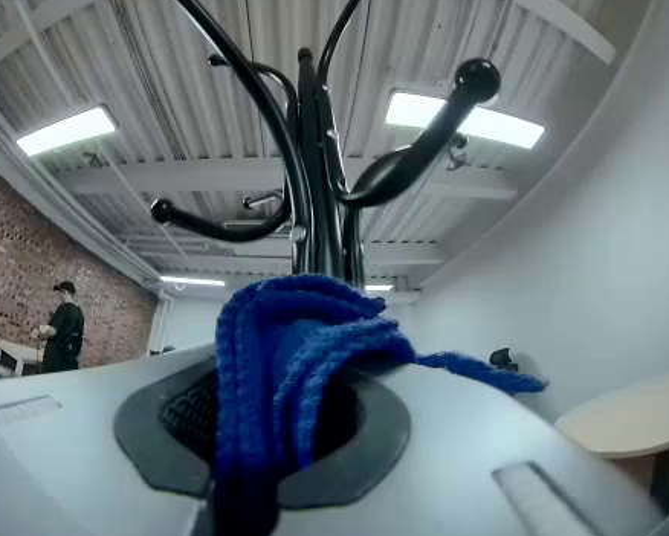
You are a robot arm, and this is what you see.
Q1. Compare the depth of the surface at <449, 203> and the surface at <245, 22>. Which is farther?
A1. surface at <449, 203>

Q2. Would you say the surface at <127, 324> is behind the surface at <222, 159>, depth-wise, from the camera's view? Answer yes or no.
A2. yes

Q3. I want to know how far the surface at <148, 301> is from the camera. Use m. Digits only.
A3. 3.96

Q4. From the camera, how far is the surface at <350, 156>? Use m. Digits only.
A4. 2.12

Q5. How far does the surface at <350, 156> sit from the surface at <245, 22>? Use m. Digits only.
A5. 1.49

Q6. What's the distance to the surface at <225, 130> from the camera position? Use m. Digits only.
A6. 1.63

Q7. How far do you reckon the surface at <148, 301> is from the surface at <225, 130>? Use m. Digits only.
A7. 4.33

